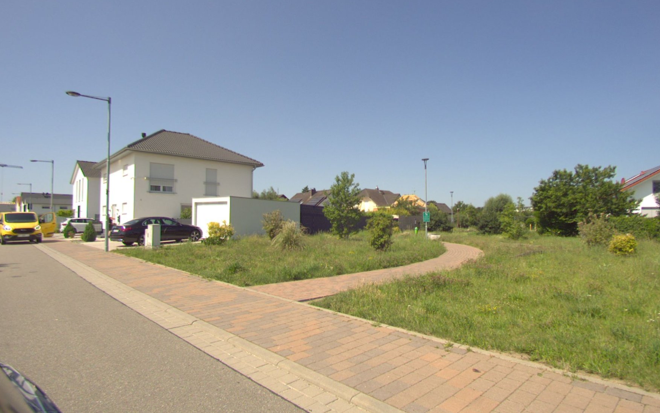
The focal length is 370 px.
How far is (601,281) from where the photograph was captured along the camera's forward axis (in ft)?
23.7

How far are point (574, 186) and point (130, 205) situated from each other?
35.3m

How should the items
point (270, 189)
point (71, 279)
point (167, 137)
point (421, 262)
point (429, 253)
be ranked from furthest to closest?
1. point (270, 189)
2. point (167, 137)
3. point (429, 253)
4. point (421, 262)
5. point (71, 279)

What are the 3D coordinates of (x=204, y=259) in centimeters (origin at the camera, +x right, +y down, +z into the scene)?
(-406, 167, 1216)

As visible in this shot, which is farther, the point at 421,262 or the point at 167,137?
the point at 167,137

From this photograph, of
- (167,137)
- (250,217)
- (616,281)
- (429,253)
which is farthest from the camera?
(167,137)

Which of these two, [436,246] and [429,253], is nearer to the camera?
[429,253]

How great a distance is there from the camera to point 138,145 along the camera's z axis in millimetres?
25509

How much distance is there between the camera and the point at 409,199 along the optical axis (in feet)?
214

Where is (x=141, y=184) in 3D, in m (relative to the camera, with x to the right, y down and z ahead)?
(-12.66, -1.40, 25.23)

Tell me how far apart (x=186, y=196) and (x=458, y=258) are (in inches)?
796

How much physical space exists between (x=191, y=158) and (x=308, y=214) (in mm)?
9386

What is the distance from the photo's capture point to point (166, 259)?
1238 cm

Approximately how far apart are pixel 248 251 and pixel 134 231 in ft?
25.5

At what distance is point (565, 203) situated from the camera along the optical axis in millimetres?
33862

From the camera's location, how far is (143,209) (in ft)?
82.9

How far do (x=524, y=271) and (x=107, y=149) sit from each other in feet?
53.6

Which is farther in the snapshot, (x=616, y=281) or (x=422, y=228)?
(x=422, y=228)

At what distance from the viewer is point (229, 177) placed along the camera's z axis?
96.7 ft

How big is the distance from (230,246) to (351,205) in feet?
29.4

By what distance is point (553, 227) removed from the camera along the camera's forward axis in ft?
117

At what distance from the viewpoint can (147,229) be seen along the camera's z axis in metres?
15.5

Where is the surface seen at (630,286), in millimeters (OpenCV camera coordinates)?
(5615, 1451, 6970)
